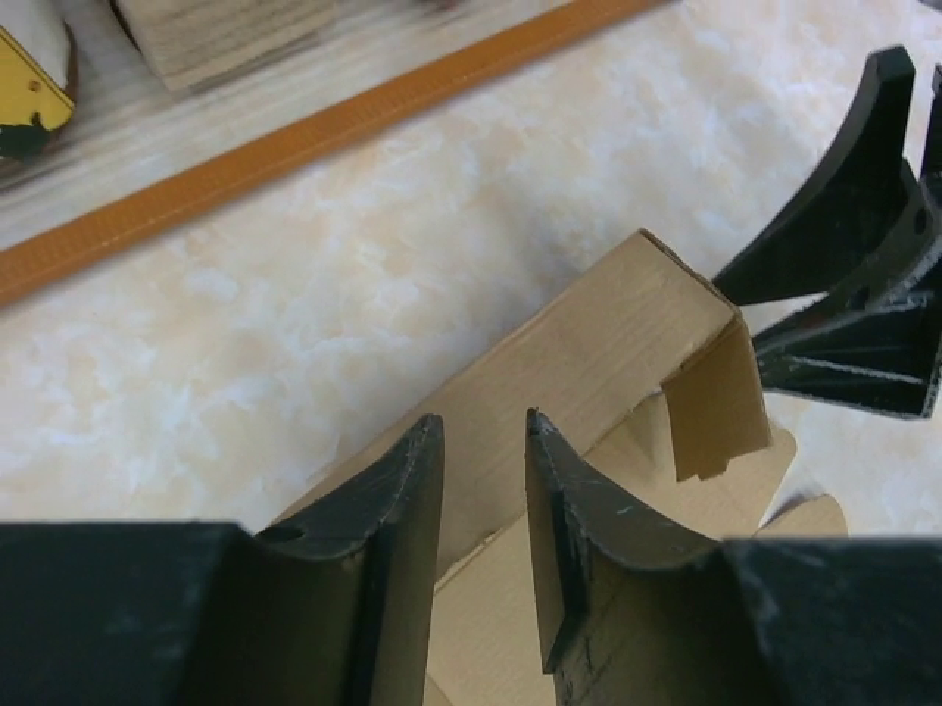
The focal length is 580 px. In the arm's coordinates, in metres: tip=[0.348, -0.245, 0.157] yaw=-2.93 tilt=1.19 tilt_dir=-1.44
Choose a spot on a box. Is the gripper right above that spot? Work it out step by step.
Box: pixel (639, 361)
Spot straight below the gripper: (462, 450)
Offset right in the picture: about 0.061 m
Offset up in the picture: about 0.032 m
Picture right, in the arm's axes = (cos(yaw), sin(yaw)) = (cos(-2.93), sin(-2.93)) = (-0.978, -0.210)
Picture up, in the arm's axes = (-sin(yaw), cos(yaw)) = (0.210, -0.978)
Move = offset right * picture right + offset up * picture up = 0.061 * (-0.978, -0.210) + 0.032 * (0.210, -0.978) = (-0.053, -0.044) m
Target = tip + move = (0.348, -0.245) + (-0.053, -0.044) = (0.295, -0.289) m
Length of the move = sqrt((-0.053)^2 + (-0.044)^2) = 0.069 m
Lined up (within 0.02 m)? 0.069 >= 0.02, so no
